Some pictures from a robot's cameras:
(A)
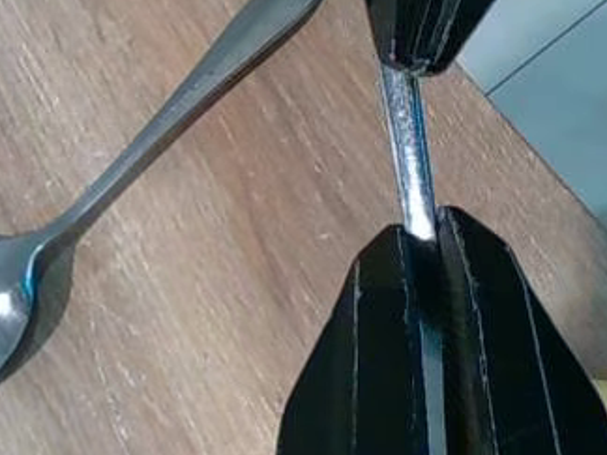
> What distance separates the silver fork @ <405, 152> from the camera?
Along the camera's viewing axis, the silver fork @ <405, 152> is 107 mm out.
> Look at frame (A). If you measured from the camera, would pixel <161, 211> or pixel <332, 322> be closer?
Pixel <161, 211> and pixel <332, 322> differ in depth, and the closer of them is pixel <332, 322>.
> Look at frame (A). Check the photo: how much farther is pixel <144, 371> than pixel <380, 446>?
How much farther pixel <144, 371> is than pixel <380, 446> from the camera: 154 mm.
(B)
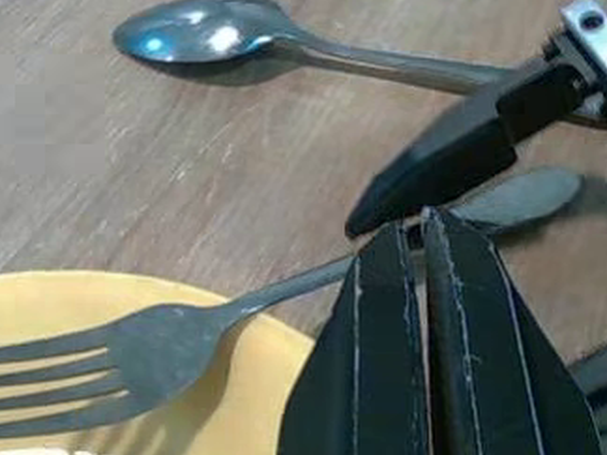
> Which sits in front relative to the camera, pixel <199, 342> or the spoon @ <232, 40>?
Weighing pixel <199, 342> against the spoon @ <232, 40> for camera distance, the nearer is pixel <199, 342>.
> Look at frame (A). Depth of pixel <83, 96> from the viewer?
Pixel <83, 96> has a depth from the camera of 260 mm.
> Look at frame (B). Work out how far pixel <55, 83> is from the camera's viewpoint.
Pixel <55, 83> sits 260 mm from the camera.
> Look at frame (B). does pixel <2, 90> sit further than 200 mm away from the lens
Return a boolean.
True
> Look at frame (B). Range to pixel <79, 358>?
Relative to the camera, pixel <79, 358> sits at a depth of 177 mm.
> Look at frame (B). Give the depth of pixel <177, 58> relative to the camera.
Seen from the camera, pixel <177, 58> lies at a depth of 260 mm.
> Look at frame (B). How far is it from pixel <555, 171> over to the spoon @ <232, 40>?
Measured in 3D, the distance from pixel <555, 171> to the spoon @ <232, 40> is 115 mm.
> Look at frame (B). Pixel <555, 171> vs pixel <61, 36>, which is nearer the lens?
Looking at pixel <555, 171> and pixel <61, 36>, the camera sits closer to pixel <555, 171>.
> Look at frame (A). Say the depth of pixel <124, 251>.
Along the camera's viewing axis, pixel <124, 251> is 239 mm out.
